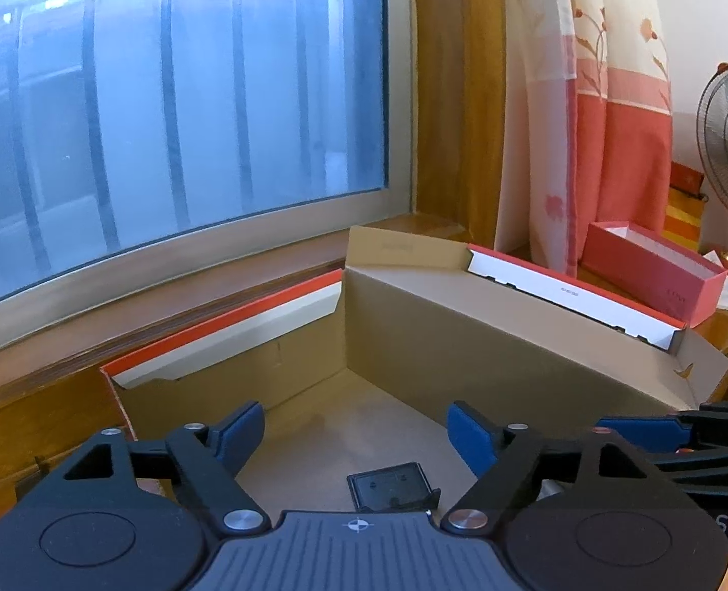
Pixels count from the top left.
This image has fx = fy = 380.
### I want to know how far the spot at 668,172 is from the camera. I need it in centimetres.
Roughly 57.7 cm.

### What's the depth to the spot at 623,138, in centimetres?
The spot at 623,138 sits about 57.9 cm away.

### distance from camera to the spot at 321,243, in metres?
Roughly 0.512 m from the viewpoint.

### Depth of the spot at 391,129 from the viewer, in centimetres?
Looks like 55.8 cm.

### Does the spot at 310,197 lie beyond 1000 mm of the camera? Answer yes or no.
No.

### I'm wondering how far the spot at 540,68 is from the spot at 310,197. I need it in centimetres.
roughly 42.2 cm

